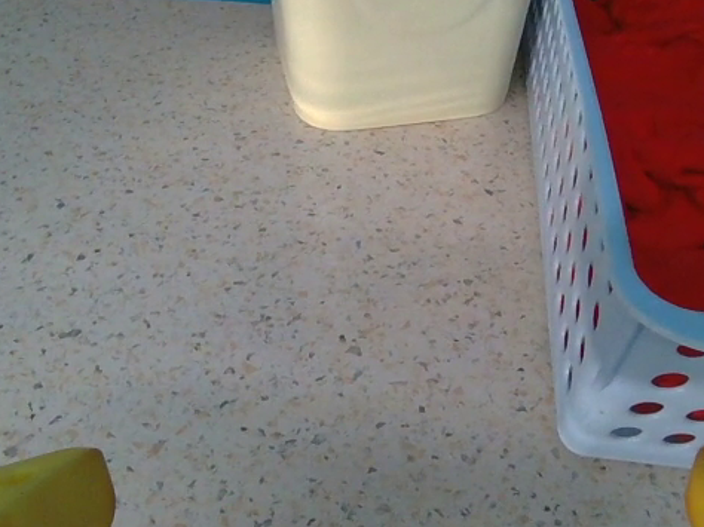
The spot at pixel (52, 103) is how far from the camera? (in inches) Measured from the camera, the spot at pixel (52, 103) is 12.4 inches away.
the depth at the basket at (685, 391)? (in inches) The basket at (685, 391) lies at roughly 5.5 inches from the camera.
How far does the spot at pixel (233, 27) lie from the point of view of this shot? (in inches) Along the camera's viewing axis, the spot at pixel (233, 27) is 14.9 inches out.
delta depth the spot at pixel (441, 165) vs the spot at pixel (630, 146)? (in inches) The distance from the camera to the spot at pixel (441, 165) exceeds that to the spot at pixel (630, 146) by 1.5 inches.
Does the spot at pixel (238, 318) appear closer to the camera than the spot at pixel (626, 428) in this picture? no
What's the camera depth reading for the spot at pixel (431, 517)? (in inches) The spot at pixel (431, 517) lies at roughly 6.5 inches from the camera.
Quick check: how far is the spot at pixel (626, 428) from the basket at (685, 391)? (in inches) The distance of the spot at pixel (626, 428) from the basket at (685, 391) is about 1.0 inches.
